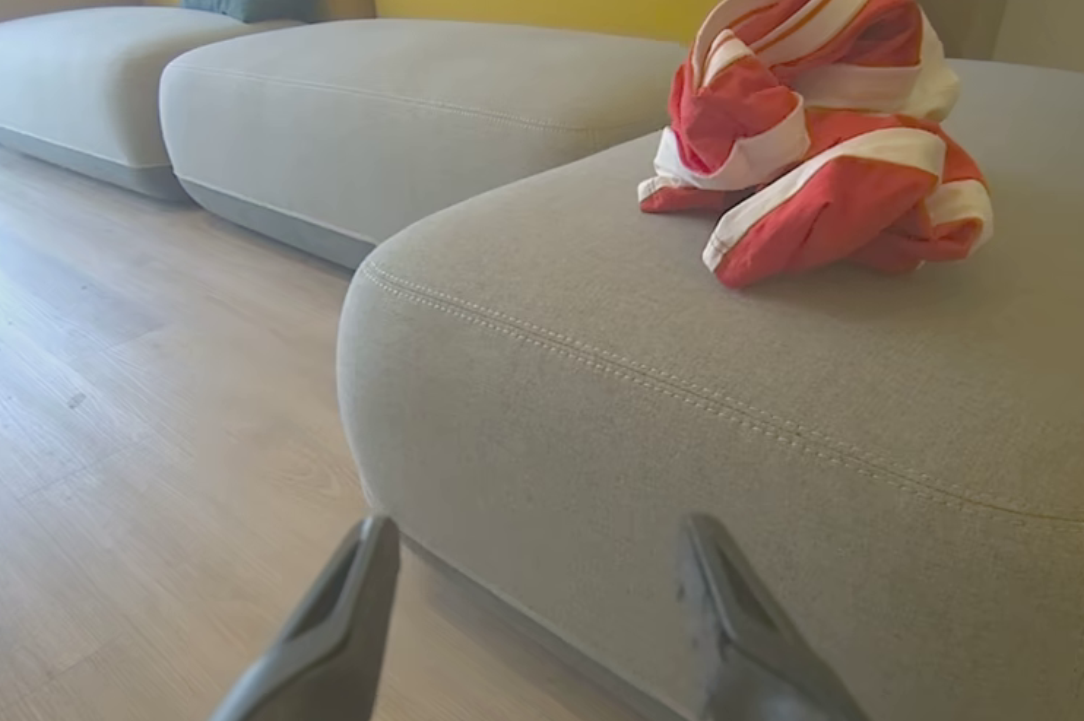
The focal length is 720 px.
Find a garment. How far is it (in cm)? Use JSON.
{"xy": [871, 186], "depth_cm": 35.6}
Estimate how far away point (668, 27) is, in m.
1.25
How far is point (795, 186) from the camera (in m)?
0.37
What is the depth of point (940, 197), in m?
0.39
